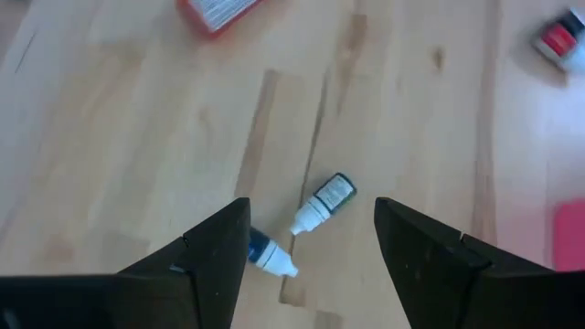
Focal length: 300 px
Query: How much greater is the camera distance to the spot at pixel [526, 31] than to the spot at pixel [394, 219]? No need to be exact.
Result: Depth difference is 6 inches.
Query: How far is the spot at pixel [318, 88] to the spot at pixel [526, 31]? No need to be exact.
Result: They're about 7 inches apart.
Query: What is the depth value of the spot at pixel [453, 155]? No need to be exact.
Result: Depth: 8 inches.
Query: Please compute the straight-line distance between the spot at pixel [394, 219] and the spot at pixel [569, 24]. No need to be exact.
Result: That's roughly 10 inches.
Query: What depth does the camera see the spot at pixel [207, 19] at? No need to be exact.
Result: I'd say 8 inches.
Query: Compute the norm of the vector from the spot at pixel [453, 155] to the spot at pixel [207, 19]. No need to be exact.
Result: Roughly 8 inches.
